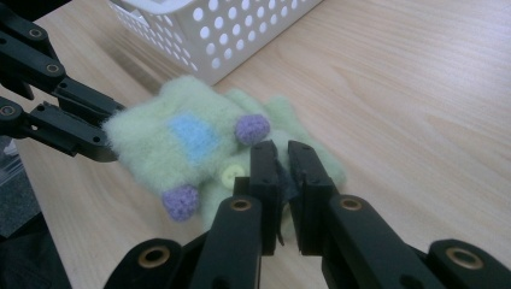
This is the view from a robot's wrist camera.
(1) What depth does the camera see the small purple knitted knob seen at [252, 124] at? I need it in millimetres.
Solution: Its depth is about 96 mm.
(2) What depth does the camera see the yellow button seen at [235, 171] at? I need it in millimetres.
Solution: Its depth is about 93 mm.
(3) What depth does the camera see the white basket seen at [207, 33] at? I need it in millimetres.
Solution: Its depth is about 209 mm.
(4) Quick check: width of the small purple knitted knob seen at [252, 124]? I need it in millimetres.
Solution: That'd be about 13 mm.
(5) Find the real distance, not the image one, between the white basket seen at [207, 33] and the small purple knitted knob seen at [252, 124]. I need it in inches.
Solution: That's roughly 5.7 in.
